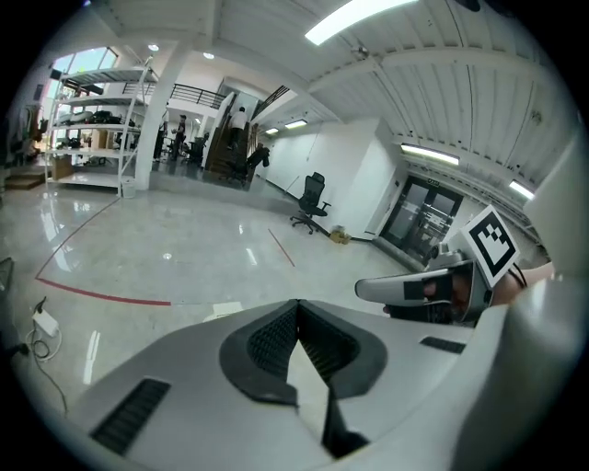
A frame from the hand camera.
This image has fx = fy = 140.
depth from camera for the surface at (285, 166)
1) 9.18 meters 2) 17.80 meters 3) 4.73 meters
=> 3
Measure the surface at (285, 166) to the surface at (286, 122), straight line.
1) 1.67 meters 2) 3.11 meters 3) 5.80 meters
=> 1
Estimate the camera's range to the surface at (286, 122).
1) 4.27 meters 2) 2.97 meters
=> 1
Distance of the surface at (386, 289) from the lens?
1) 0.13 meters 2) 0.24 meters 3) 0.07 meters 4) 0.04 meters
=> 1
